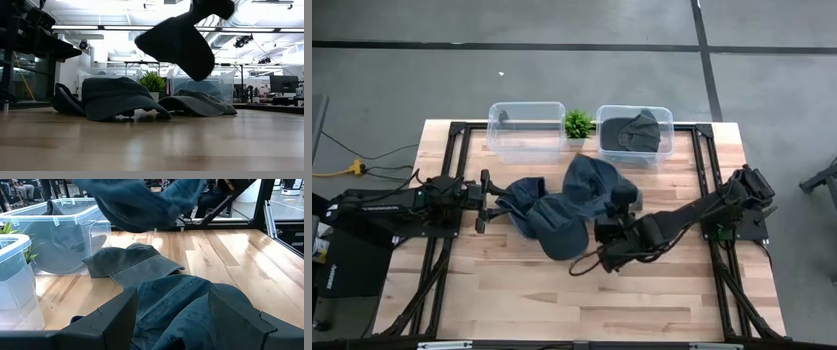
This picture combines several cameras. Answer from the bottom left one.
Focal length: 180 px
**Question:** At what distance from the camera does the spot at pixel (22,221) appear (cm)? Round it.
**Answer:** 36cm

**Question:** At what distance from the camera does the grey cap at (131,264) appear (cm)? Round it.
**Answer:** 40cm

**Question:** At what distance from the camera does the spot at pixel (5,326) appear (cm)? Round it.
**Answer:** 23cm

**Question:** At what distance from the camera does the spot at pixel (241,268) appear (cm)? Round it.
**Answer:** 44cm

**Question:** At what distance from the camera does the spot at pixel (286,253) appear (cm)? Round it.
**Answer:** 50cm

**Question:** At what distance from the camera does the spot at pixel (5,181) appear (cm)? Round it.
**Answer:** 363cm

